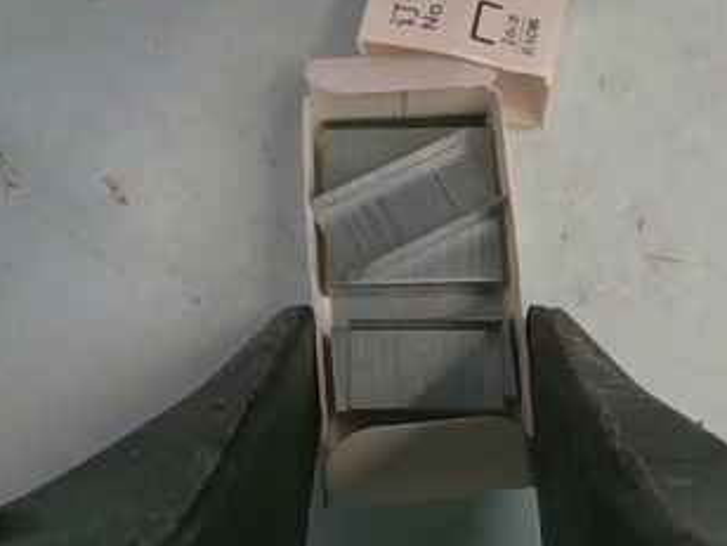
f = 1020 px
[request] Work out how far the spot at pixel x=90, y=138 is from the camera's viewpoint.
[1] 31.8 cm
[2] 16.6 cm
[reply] [2] 16.6 cm
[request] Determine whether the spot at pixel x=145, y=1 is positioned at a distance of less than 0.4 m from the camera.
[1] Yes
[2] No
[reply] [1] Yes
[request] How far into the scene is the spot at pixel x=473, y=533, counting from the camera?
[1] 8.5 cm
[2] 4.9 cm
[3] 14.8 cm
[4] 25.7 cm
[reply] [3] 14.8 cm
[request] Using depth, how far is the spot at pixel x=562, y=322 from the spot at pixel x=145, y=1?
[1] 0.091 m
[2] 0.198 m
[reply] [1] 0.091 m
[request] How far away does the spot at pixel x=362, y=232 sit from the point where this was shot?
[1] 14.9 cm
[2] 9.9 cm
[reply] [1] 14.9 cm
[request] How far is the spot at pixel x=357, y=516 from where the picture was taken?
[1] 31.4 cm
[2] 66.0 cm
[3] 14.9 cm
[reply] [3] 14.9 cm
